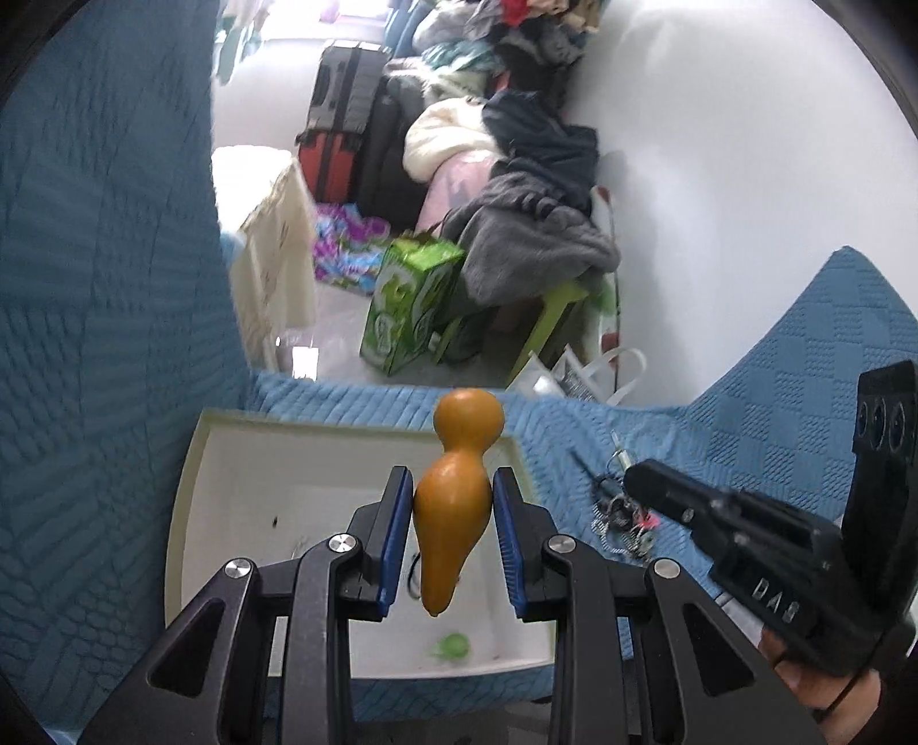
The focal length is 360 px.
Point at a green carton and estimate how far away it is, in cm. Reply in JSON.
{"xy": [419, 267], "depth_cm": 72.7}
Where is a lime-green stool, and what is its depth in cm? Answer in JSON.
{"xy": [568, 293], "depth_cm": 72.4}
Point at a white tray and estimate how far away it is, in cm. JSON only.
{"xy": [253, 474], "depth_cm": 27.4}
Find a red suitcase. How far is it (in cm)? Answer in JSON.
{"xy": [326, 153], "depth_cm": 116.6}
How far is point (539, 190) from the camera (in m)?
0.729
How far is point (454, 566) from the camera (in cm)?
11.3
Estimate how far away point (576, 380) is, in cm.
78.5
